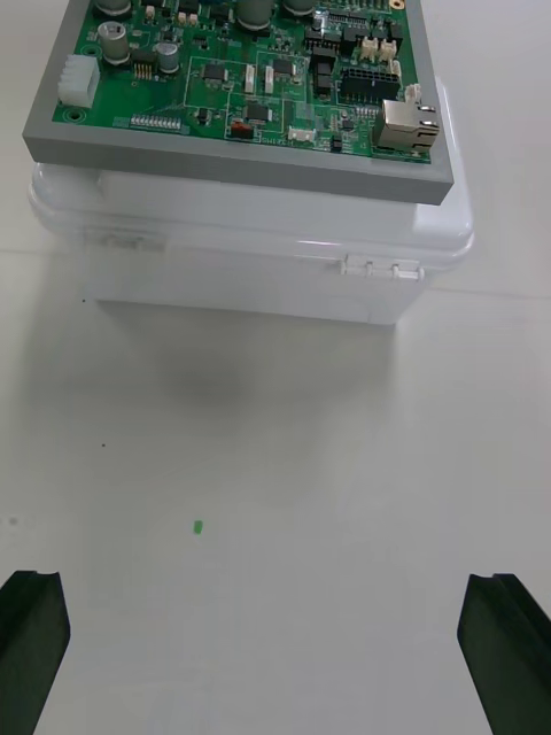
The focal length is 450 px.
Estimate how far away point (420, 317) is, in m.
0.365
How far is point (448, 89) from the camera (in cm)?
48.7
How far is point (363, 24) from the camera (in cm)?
24.8
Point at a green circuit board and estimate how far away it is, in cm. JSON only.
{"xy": [212, 83], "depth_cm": 21.5}
